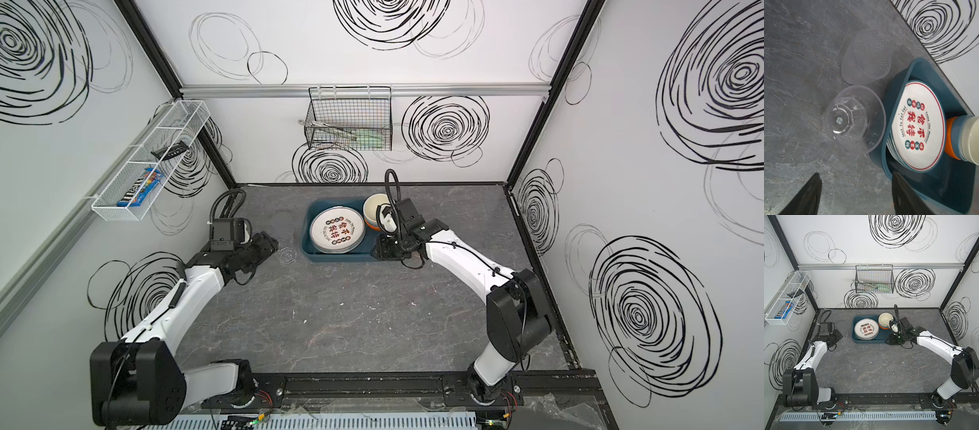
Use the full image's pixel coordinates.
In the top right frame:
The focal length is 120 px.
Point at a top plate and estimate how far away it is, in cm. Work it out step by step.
Position in the image: (918, 126)
Edge pixels: (908, 168), (931, 90)
Size in pixels = sqrt((931 - 908)**2 + (168 - 90)**2) = 81 px
Actual size ~ 20.0 cm
Distance = focal length * actual size / size in pixels = 120 * 20.0 / 81 = 29.6 cm
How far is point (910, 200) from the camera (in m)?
0.065
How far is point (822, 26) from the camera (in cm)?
23.6
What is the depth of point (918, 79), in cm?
30.8
